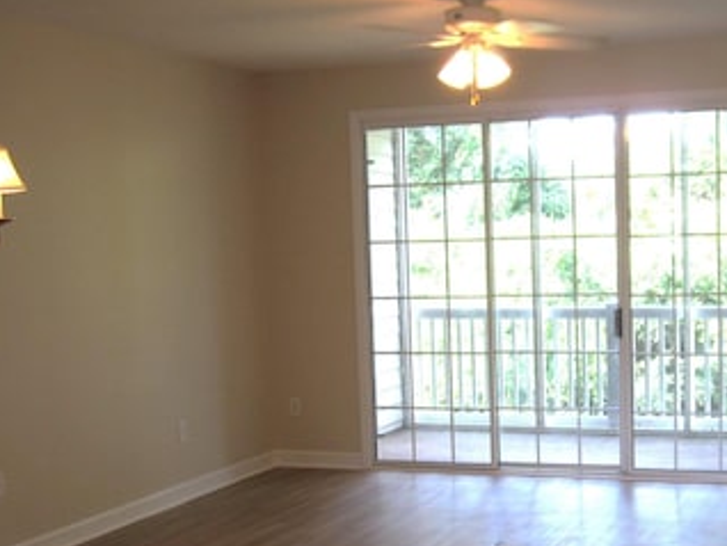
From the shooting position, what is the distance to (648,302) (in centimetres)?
683

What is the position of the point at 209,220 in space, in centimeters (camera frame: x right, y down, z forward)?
(-99, -33, 729)

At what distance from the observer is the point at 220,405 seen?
7326mm

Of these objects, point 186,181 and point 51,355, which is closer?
point 51,355

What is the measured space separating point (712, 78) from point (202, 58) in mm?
3203

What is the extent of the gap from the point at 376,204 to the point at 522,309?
1.28m

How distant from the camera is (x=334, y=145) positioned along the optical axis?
25.1 feet

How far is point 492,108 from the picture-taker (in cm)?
721

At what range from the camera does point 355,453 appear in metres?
7.66

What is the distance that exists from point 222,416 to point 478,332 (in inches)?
71.5

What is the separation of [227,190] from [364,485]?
2.18 meters

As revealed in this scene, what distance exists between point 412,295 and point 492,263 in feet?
2.15

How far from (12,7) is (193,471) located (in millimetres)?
2952

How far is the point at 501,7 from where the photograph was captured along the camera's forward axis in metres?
5.54

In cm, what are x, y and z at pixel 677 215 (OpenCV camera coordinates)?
(199, -37, 671)

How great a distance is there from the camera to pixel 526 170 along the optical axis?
23.5ft

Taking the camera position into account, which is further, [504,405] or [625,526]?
[504,405]

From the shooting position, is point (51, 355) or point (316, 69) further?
point (316, 69)

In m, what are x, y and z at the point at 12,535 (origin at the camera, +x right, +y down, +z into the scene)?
(-1.74, 1.32, 5.58)

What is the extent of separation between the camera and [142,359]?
658cm

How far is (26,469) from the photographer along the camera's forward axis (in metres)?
5.69
